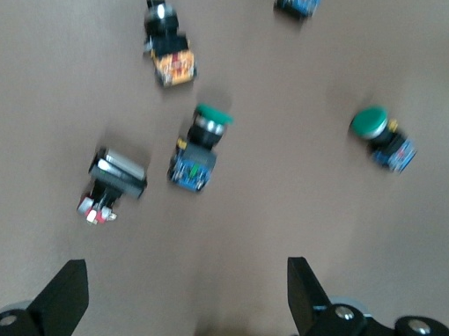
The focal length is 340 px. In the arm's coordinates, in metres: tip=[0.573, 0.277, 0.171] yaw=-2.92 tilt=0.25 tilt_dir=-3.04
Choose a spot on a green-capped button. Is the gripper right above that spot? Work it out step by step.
Green-capped button: pixel (200, 149)
Where the gripper would land: (151, 176)
Error right in the image ≈ 0.044 m
Error up in the image ≈ 0.029 m
Image right, in the arm's axes = (cos(yaw), sin(yaw)) = (cos(-2.92), sin(-2.92)) = (-0.976, -0.220)
Image up, in the arm's axes = (-sin(yaw), cos(yaw)) = (0.220, -0.976)
Move = error right × image right + error up × image up = 0.044 × (-0.976, -0.220) + 0.029 × (0.220, -0.976) = (-0.037, -0.038) m
Goal = tip + move = (0.573, 0.277) + (-0.037, -0.038) = (0.536, 0.239) m
Length of the move = √((-0.037)² + (-0.038)²) = 0.053 m
Lined up (within 0.02 m)? 0.053 ≥ 0.02, so no
